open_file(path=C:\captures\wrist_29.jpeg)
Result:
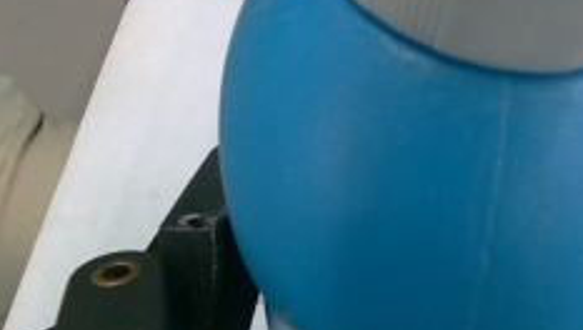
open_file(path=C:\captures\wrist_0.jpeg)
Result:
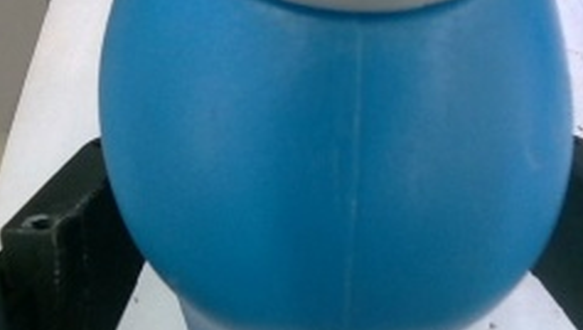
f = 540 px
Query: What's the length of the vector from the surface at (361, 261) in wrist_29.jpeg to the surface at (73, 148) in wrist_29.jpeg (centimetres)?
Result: roughly 21.2 cm
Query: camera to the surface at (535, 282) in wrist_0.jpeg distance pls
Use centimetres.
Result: roughly 20.9 cm
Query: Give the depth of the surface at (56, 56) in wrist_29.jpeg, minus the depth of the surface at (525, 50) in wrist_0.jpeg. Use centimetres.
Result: 102.8 cm
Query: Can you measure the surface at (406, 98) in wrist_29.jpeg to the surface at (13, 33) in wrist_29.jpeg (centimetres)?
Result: roughly 122.2 cm
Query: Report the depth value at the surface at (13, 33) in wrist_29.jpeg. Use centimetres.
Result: roughly 111.3 cm
